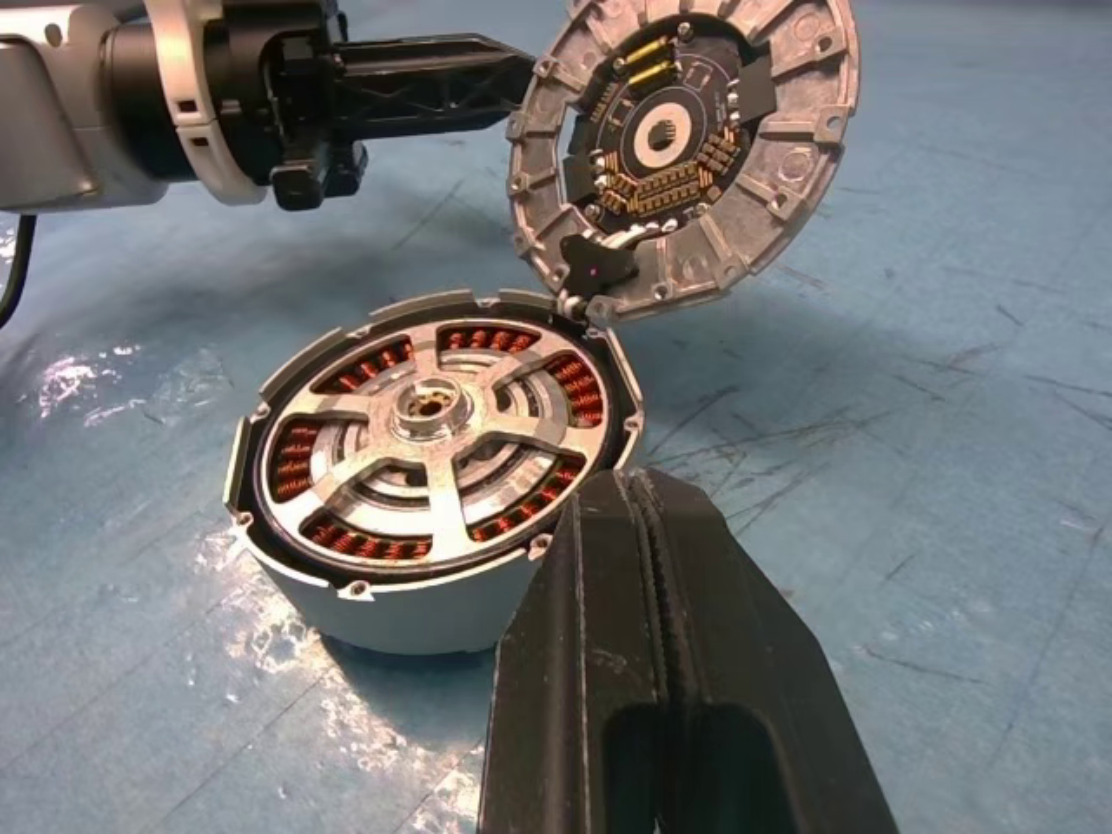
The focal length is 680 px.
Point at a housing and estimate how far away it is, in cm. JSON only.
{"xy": [428, 456], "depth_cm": 14.8}
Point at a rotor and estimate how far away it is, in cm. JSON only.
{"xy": [431, 412], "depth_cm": 16.0}
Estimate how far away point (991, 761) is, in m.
0.12
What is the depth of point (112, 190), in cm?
25.0
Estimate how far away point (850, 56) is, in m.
0.13
